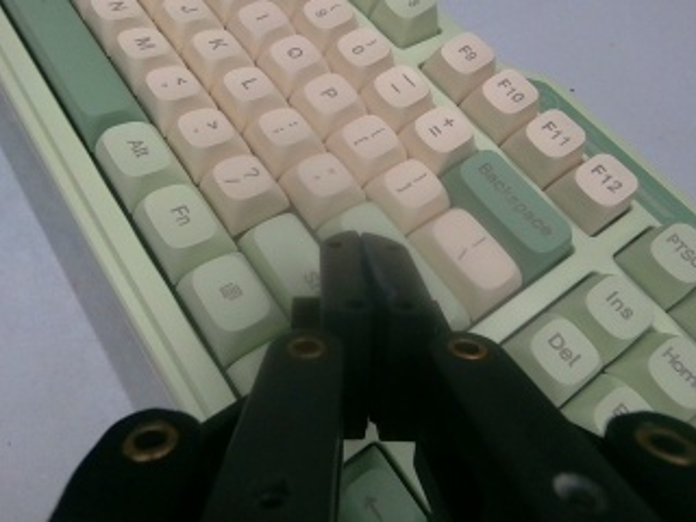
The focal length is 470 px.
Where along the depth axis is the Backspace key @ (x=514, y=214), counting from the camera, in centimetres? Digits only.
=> 12.5
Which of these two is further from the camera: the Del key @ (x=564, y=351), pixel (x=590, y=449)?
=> Del key @ (x=564, y=351)
